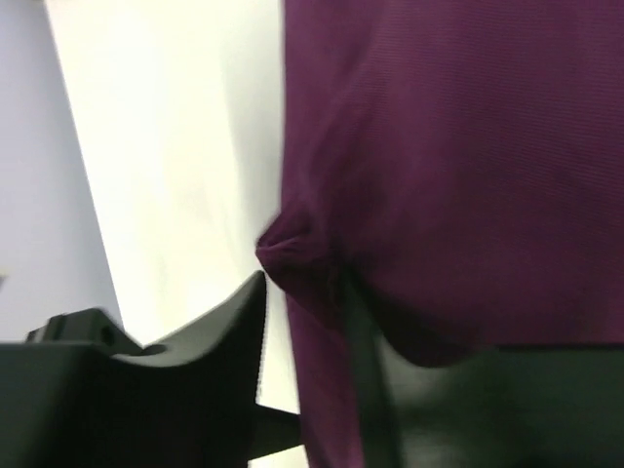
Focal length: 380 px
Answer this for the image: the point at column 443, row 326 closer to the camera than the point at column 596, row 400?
nope
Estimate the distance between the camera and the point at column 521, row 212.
about 0.10 m
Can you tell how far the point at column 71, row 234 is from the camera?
about 0.51 m
